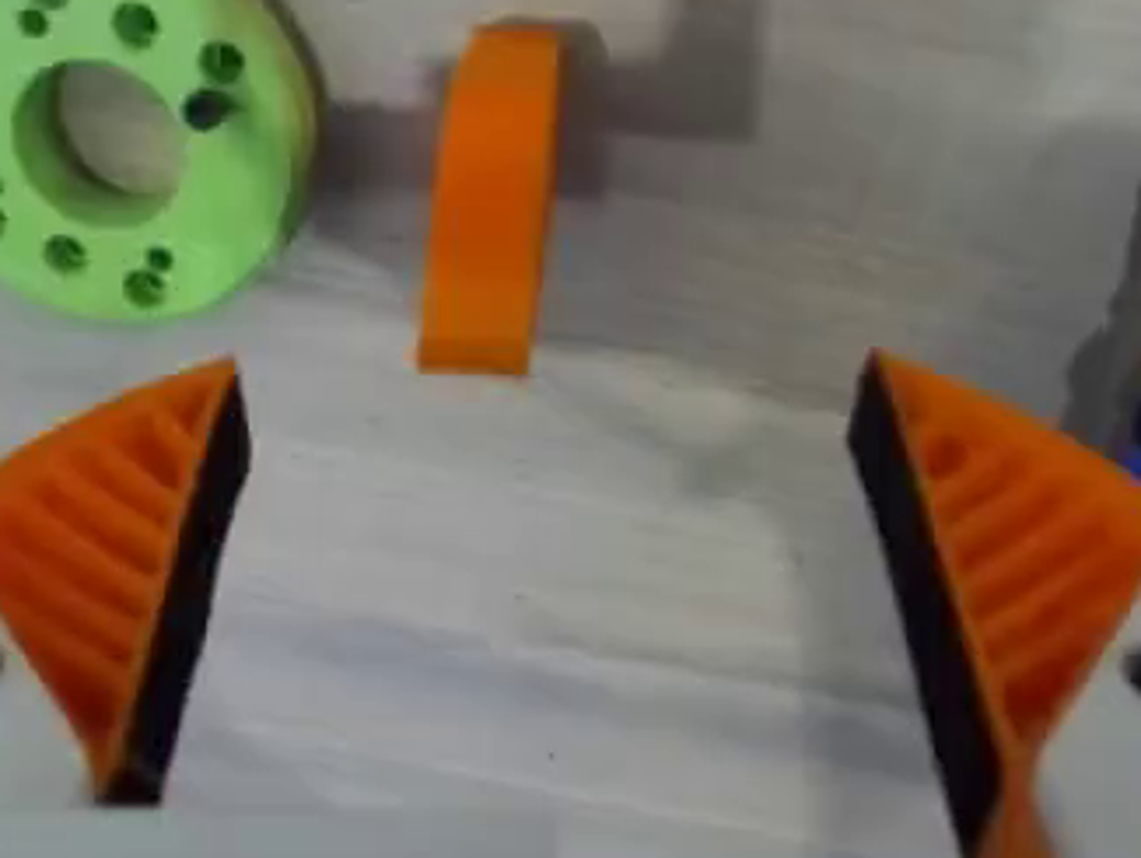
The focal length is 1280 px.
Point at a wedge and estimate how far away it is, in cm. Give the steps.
Location: (498, 187)
Endpoints: (433, 195), (551, 204)
Span in the image = sqrt((551 - 433)**2 + (204 - 195)**2) = 118 px
Physical span ~ 2.1 cm
Distance = focal length * physical span / span in the image = 1280 * 2.1 / 118 = 22.8 cm
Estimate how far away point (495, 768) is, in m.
0.380
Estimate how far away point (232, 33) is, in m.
0.267
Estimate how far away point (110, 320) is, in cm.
29.8
